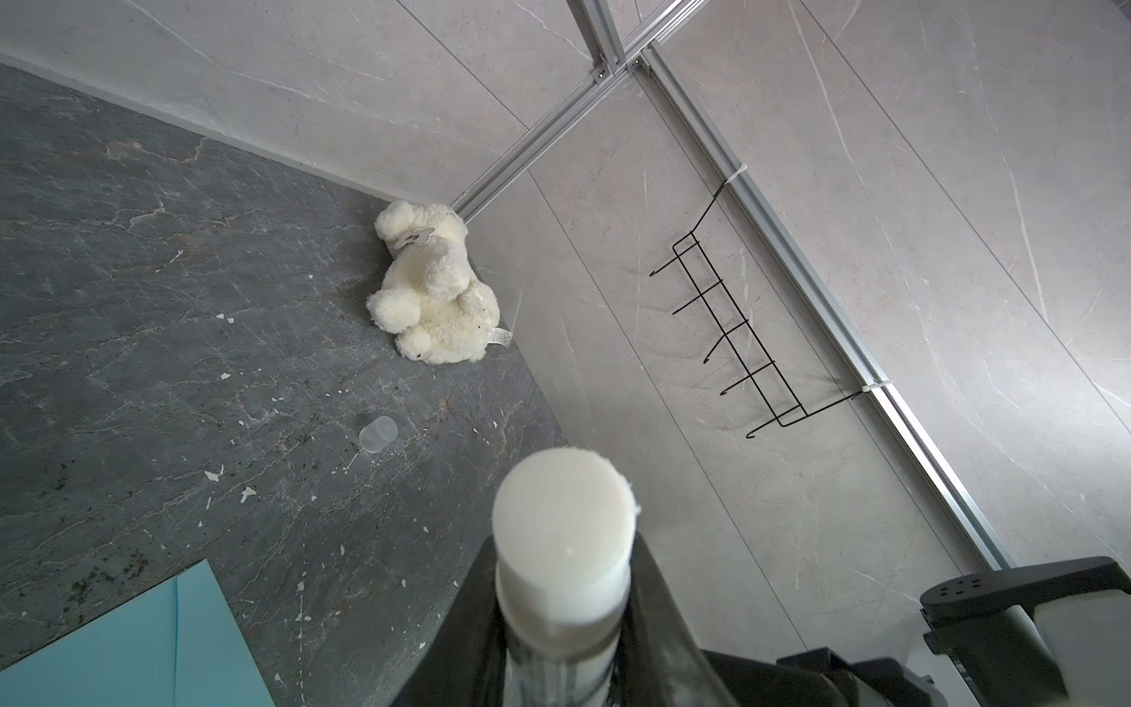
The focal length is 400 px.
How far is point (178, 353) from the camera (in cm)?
29.2
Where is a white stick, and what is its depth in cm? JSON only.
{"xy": [564, 539], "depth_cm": 6.0}
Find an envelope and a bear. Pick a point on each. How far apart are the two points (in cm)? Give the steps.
Envelope: at (122, 643), depth ≈ 20.5 cm
Bear: at (429, 288), depth ≈ 44.4 cm
Difference in the image plane ≈ 21.3 cm
Depth difference = 44.4 - 20.5 = 23.9 cm
Distance = √(difference in the image plane² + depth difference²) = √(21.3² + 23.9²) = 32.0 cm
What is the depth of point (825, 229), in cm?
62.4
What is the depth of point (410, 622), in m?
0.33
